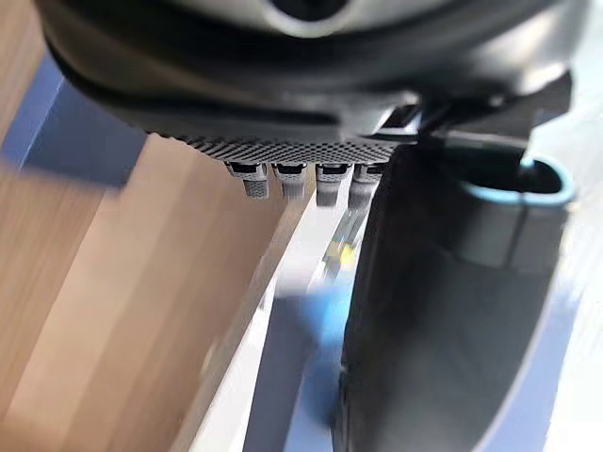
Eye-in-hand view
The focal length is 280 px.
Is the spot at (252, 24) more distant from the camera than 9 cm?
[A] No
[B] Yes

[A]

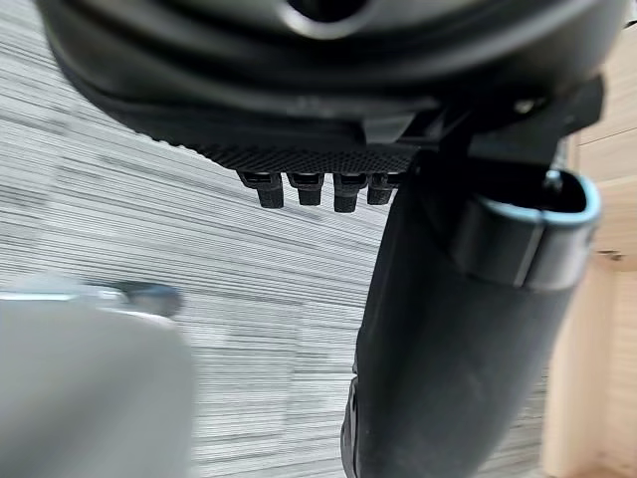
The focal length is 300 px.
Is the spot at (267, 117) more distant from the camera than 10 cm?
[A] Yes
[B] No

[B]

